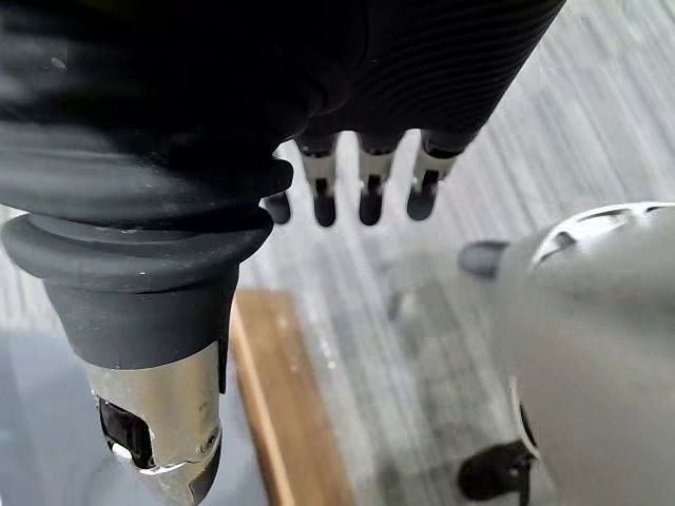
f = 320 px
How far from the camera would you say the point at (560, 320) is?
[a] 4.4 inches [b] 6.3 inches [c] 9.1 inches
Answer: [b]
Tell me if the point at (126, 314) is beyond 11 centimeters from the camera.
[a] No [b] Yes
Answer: [a]
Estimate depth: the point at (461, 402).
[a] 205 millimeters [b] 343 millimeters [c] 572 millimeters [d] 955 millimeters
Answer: [c]
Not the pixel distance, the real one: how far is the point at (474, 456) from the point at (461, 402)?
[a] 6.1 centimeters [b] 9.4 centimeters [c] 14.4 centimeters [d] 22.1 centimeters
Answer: [b]
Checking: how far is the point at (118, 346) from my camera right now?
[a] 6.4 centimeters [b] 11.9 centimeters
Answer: [a]
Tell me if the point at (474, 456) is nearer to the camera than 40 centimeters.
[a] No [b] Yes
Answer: [a]
